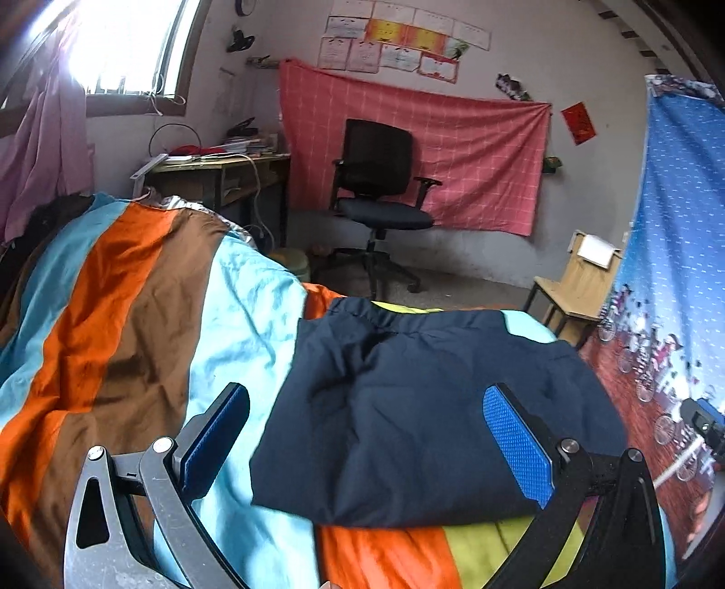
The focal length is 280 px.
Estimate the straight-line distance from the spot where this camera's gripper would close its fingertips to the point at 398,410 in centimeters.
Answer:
14.8

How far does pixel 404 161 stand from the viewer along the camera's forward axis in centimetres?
155.1

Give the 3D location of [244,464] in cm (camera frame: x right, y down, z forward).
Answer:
(-14.9, 19.2, 27.8)

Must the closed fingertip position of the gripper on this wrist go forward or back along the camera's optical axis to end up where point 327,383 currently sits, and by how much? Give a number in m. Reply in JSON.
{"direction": "forward", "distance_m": 0.148}

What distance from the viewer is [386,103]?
142.2cm

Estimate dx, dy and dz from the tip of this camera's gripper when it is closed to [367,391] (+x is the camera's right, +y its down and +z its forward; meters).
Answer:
(0.002, 0.053, 0.151)

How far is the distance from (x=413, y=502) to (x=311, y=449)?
10.6 cm

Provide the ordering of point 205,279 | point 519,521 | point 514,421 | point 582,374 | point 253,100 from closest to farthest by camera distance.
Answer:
point 514,421
point 519,521
point 582,374
point 205,279
point 253,100

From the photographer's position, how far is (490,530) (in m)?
0.230

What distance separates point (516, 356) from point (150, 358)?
0.540 metres

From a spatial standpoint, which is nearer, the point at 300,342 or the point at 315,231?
the point at 300,342

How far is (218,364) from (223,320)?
0.085 m

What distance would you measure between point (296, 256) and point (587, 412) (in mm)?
1099

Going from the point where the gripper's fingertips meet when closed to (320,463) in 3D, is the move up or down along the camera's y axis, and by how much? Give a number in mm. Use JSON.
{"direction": "down", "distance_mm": 106}

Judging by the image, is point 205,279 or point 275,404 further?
point 205,279

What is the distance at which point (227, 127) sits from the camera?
4.009 feet

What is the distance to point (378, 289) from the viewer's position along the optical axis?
1735 millimetres

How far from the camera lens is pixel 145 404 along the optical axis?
0.884 ft

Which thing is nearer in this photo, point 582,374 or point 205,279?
point 582,374

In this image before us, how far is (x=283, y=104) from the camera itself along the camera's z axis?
4.427 feet

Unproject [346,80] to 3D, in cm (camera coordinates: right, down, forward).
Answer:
(-12.1, -142.9, 132.0)

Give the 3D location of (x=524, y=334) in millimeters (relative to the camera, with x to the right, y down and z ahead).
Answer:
(381, 65, 588)

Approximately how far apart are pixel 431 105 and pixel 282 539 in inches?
80.95

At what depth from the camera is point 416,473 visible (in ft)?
0.720

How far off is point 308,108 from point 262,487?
1.863 meters

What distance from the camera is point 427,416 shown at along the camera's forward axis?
0.253m

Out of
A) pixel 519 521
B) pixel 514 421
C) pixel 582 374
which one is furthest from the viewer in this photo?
pixel 582 374
